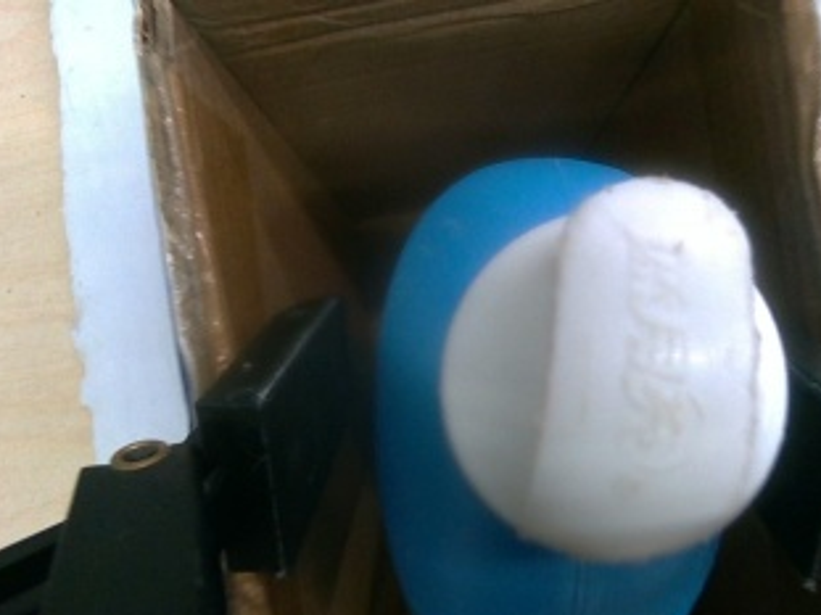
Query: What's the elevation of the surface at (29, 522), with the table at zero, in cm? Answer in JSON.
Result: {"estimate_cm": 0.0}
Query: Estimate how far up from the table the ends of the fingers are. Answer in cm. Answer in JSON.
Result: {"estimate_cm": 13.8}
